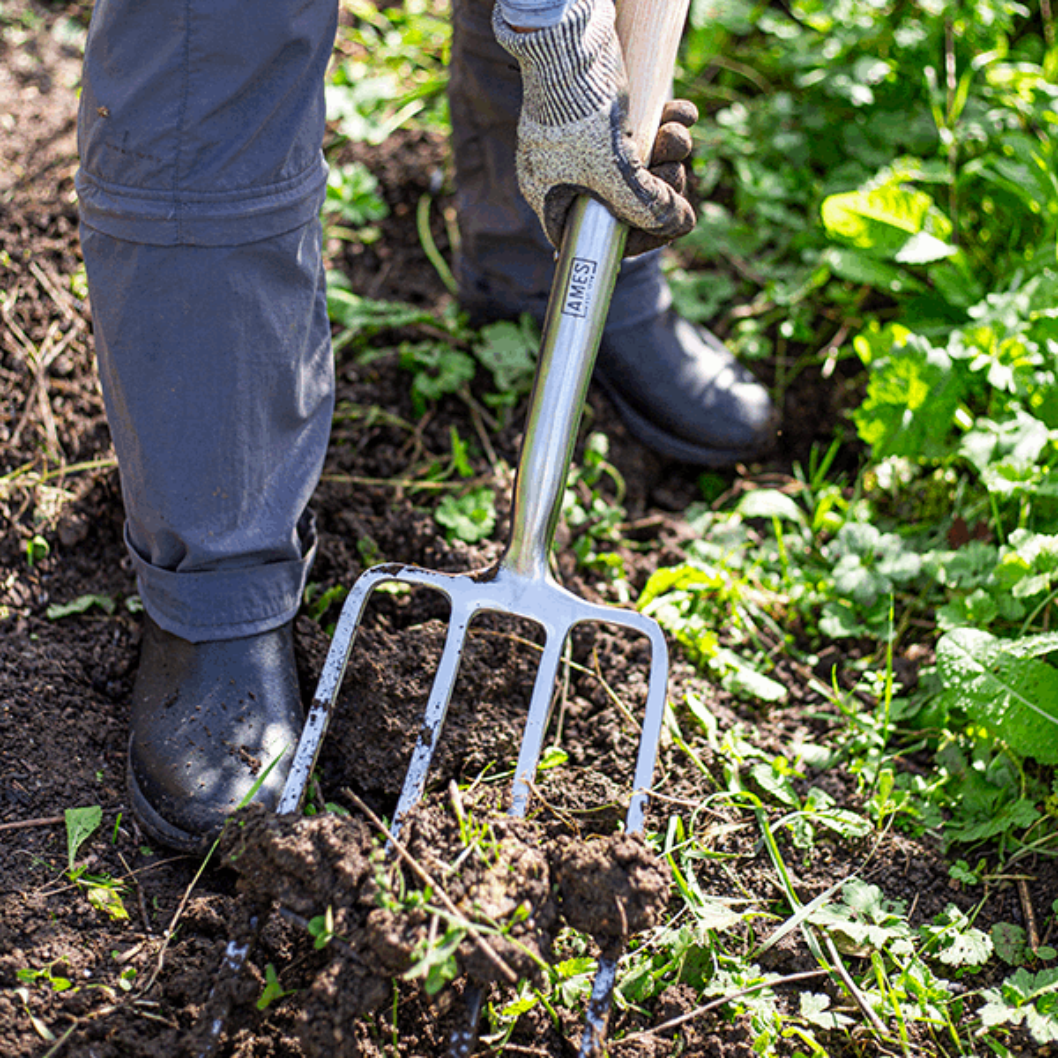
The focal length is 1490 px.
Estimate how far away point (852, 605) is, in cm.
110.0
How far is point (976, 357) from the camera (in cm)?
113.1
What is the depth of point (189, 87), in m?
0.838
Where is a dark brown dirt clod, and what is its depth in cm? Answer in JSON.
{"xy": [610, 886], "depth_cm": 82.3}
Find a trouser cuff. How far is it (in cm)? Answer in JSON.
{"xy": [224, 595], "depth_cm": 93.6}
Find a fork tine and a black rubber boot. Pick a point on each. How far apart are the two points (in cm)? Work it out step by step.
Fork tine: at (434, 711), depth ~ 89.7 cm
Black rubber boot: at (210, 730), depth ~ 92.8 cm
Gap in the image plane ~ 14.2 cm
Depth gap = 92.8 - 89.7 = 3.1 cm
Distance = sqrt(gap in the image plane**2 + depth gap**2) = sqrt(14.2**2 + 3.1**2) = 14.5 cm
